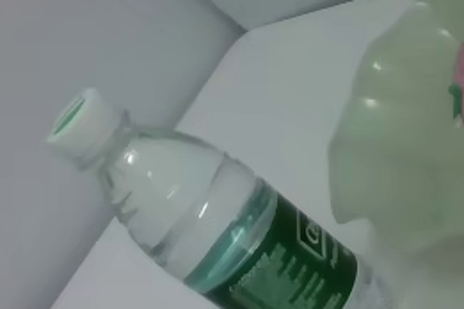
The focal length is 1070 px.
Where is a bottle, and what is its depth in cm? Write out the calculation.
Position in the image: (210, 221)
Endpoints: (183, 280), (257, 178)
Apparent span = sqrt((257 - 183)^2 + (280 - 178)^2) = 126 px
Actual span: about 5.6 cm
Distance = focal length * actual span / apparent span = 1070 * 5.6 / 126 = 47.6 cm
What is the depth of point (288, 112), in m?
0.775
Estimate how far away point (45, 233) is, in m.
0.906
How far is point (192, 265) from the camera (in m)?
0.473
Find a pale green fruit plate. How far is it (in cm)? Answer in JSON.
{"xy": [408, 171], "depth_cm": 53.2}
